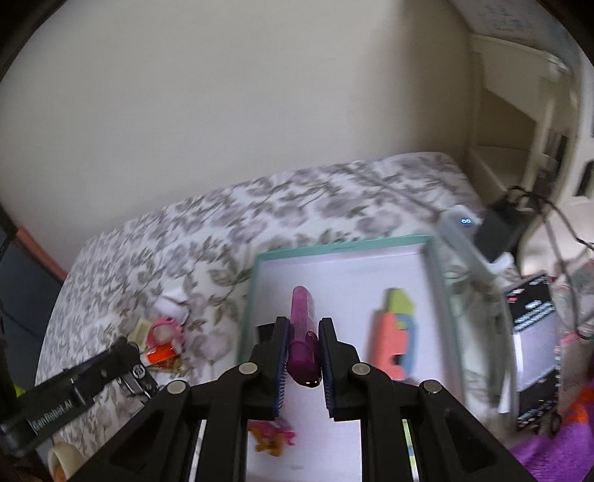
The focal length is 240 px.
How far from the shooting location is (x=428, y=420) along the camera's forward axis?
0.154 feet

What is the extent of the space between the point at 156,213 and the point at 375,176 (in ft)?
1.809

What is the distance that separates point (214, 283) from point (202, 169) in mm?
300

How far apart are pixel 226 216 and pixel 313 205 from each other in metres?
0.170

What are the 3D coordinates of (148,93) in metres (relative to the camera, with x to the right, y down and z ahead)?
(-0.320, -0.329, 0.359)

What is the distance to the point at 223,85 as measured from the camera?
368 mm

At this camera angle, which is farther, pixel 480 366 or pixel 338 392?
pixel 480 366

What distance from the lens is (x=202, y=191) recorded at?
54.8cm

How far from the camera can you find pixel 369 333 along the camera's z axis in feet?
0.759

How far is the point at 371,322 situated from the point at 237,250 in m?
0.233

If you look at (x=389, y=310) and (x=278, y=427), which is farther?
(x=389, y=310)

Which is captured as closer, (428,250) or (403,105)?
(428,250)

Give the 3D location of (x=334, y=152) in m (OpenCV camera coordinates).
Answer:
(0.077, -0.185, 0.459)

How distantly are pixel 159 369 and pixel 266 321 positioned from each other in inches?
7.18

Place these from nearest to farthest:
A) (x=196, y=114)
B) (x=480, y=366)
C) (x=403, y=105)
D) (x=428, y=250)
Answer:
(x=480, y=366) < (x=428, y=250) < (x=403, y=105) < (x=196, y=114)

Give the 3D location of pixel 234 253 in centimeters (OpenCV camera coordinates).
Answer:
(-10.0, 2.0, 36.9)

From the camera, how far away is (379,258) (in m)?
0.288

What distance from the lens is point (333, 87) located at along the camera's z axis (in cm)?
36.6

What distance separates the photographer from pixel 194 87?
1.197 ft

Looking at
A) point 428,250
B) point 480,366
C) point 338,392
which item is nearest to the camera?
point 338,392

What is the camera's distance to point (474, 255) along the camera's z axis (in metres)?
0.228

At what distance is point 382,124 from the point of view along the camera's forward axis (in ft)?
1.336

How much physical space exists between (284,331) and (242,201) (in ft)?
1.275
